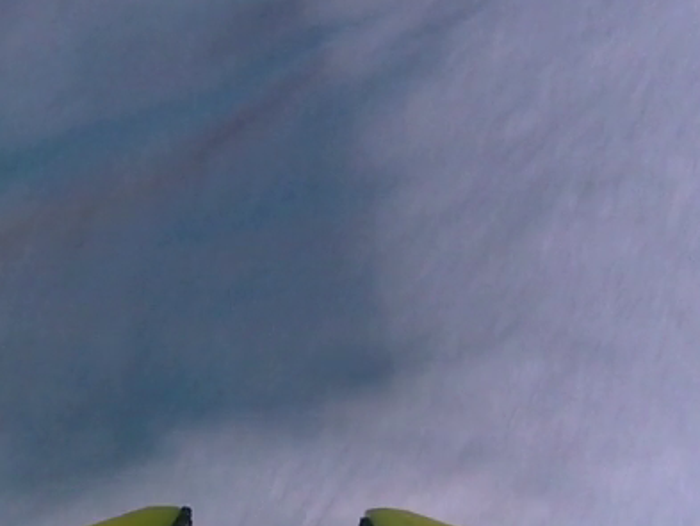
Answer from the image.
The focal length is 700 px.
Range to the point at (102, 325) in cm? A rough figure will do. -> 10 centimetres.
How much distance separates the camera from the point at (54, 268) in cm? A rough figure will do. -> 10 centimetres.
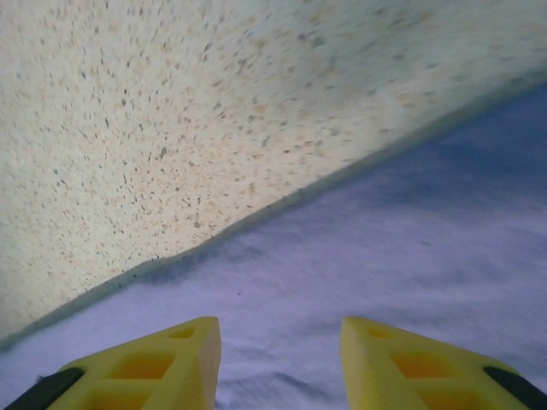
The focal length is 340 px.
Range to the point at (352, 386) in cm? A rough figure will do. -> 8 centimetres.
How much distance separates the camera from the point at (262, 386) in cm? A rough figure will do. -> 19 centimetres.
